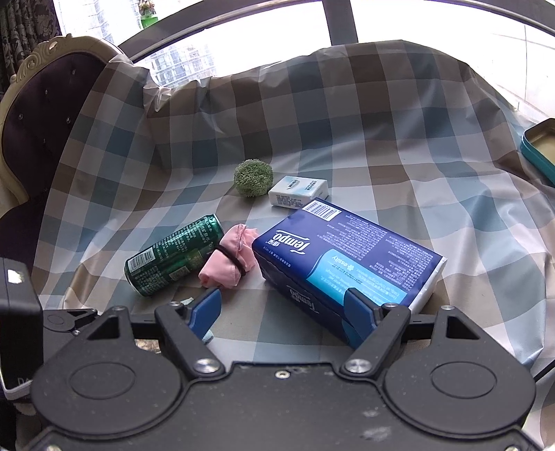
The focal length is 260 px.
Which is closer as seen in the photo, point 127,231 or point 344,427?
point 344,427

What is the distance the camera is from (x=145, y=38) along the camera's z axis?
54.8cm

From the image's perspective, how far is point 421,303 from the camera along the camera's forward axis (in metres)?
0.177

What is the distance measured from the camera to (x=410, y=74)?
1.315 feet

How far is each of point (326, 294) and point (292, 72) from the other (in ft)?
1.440

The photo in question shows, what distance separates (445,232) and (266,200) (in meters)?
0.268

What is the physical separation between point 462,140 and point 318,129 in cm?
28.8

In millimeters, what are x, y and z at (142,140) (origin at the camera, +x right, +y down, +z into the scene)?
(-339, -210, 525)

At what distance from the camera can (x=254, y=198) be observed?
42.2cm

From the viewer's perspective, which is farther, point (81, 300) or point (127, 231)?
point (127, 231)

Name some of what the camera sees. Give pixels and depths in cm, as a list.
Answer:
- pink cloth (231, 257): 28.0 cm
- Tempo pack (347, 257): 21.1 cm
- checked cloth (347, 121): 46.4 cm

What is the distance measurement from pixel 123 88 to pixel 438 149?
697 mm

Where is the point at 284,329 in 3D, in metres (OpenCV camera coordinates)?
(0.000, 0.096, 0.238)

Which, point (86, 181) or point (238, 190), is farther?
point (86, 181)

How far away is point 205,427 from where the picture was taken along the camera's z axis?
37 millimetres

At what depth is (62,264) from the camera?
0.421m

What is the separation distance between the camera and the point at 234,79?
0.479 meters

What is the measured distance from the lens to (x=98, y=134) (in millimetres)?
465
